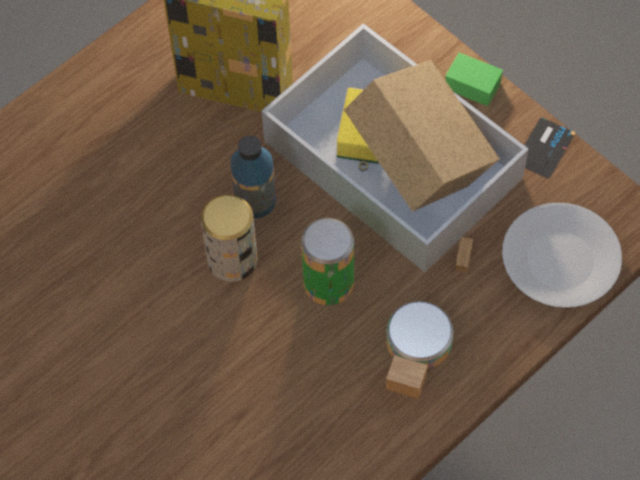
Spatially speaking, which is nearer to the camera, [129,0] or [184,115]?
[184,115]

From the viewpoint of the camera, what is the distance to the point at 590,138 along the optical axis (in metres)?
2.991

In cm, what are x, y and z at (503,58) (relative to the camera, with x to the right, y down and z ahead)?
(35.3, -34.9, 308.3)

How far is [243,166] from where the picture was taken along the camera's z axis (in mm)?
2070

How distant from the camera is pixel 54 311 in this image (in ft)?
6.893

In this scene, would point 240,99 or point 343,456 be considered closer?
point 343,456

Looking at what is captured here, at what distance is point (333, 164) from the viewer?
220.1 centimetres

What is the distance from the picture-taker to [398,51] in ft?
7.231

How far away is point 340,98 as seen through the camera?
225.4cm

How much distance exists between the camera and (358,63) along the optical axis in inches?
89.88

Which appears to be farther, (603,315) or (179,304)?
(603,315)

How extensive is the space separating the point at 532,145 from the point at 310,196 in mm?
317

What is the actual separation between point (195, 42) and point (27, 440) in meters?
0.570

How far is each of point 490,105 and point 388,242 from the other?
264 millimetres

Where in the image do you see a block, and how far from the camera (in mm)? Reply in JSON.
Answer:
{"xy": [473, 79], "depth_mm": 2231}

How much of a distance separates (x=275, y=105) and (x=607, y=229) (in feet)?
1.557

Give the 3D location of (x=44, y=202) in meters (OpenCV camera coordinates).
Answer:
(-0.375, -0.051, 2.182)

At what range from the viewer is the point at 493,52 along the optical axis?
10.140 feet

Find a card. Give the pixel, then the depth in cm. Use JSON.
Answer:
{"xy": [546, 146], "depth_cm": 221.3}
